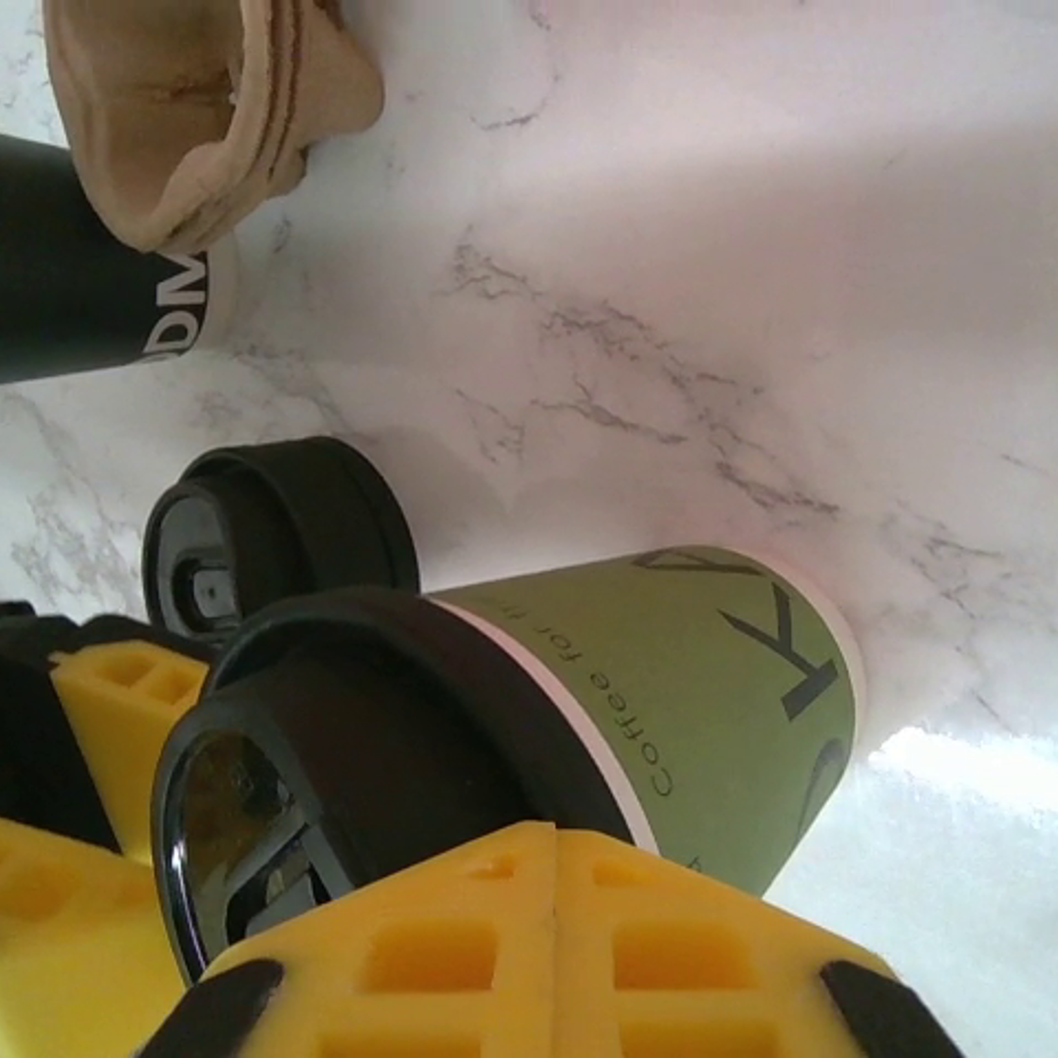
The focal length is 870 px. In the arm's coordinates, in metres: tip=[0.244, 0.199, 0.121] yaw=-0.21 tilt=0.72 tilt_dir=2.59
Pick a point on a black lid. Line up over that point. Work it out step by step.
Black lid: at (258, 527)
Going straight down, the gripper lands at: (674, 789)
Gap right in the picture: about -0.166 m
Gap up in the picture: about 0.006 m
Picture right, in the arm's axes = (cos(yaw), sin(yaw)) = (cos(-0.21), sin(-0.21)) = (0.978, -0.208)
Picture up, in the arm's axes = (-sin(yaw), cos(yaw)) = (0.208, 0.978)
Move = gap right * picture right + gap up * picture up = -0.166 * (0.978, -0.208) + 0.006 * (0.208, 0.978) = (-0.161, 0.040) m
Target = tip + move = (0.244, 0.199) + (-0.161, 0.040) = (0.083, 0.239) m
Length of the move = sqrt((-0.161)^2 + 0.040^2) = 0.166 m
Already lined up (within 0.02 m)? 0.166 >= 0.02, so no
